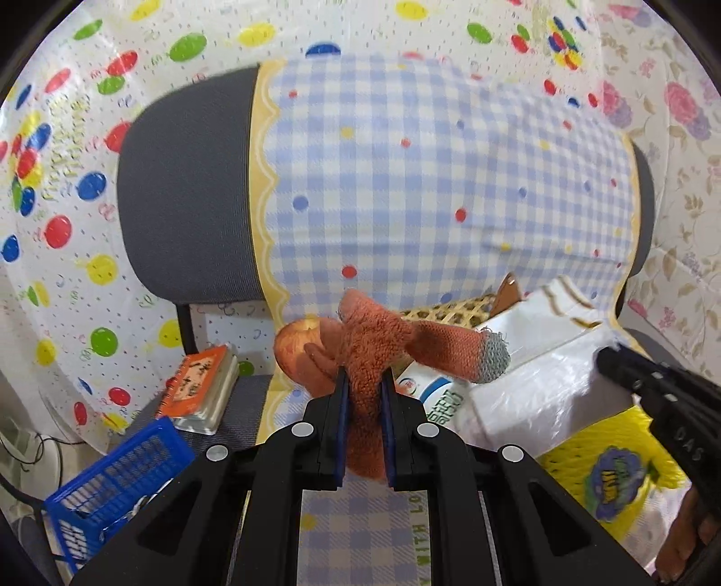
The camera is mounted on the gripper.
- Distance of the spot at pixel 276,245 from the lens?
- 26.2 centimetres, roughly.
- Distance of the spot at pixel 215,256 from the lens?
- 26.0 centimetres, roughly.
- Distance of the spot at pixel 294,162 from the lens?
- 23.3 centimetres, roughly.
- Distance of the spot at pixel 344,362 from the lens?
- 11.3 centimetres, roughly.
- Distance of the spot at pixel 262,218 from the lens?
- 24.9 centimetres, roughly.
